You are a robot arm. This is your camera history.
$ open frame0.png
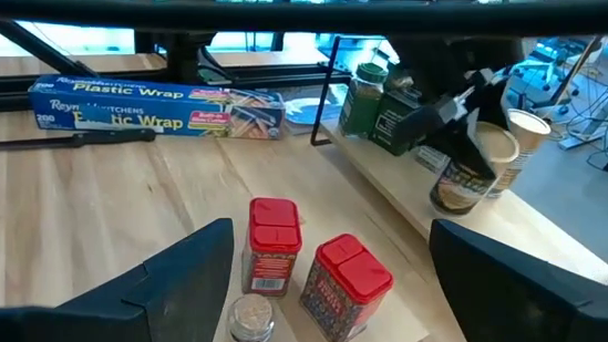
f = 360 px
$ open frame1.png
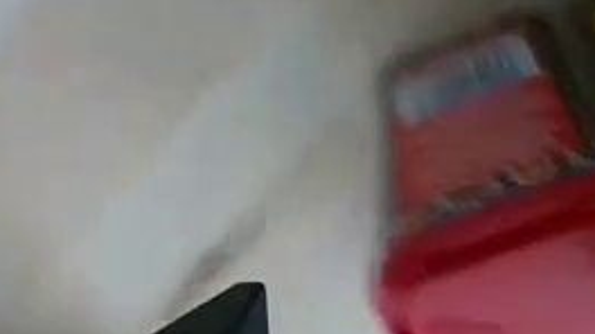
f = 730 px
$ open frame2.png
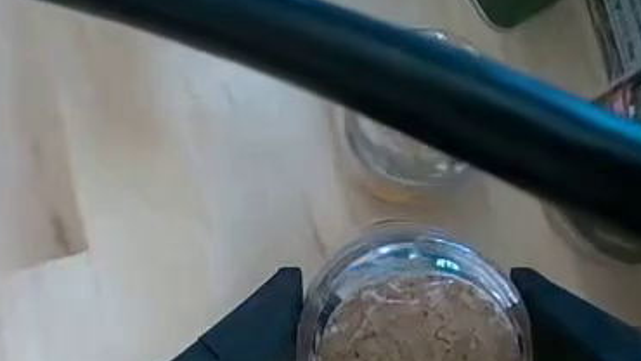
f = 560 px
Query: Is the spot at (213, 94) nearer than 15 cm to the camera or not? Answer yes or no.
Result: no
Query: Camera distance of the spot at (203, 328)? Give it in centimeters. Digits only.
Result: 22.4
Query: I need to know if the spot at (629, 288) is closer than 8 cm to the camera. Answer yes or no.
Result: no
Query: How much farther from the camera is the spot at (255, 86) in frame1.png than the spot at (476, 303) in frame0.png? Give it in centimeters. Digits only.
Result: 10.7
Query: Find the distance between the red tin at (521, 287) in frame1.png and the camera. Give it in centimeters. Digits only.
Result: 11.1
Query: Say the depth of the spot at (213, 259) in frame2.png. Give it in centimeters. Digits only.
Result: 22.9
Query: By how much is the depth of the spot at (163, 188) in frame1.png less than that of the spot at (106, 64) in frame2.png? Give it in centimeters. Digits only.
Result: 3.5
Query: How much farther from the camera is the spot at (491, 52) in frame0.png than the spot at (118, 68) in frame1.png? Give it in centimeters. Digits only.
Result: 13.3
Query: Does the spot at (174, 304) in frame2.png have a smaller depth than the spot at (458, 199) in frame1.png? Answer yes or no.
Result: no
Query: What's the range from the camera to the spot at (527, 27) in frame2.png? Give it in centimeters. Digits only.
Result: 19.7
